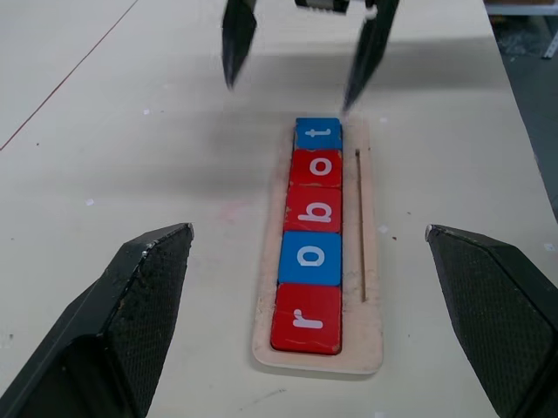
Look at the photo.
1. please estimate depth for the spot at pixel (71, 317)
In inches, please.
roughly 2.4 inches
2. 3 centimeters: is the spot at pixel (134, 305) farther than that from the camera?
yep
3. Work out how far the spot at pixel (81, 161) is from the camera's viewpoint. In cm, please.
roughly 23.2 centimeters
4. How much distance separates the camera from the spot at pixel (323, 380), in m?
roughly 0.148 meters
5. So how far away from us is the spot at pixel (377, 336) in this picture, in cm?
roughly 15.4 centimeters
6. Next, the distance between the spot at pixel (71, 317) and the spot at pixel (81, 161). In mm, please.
roughly 204 millimeters
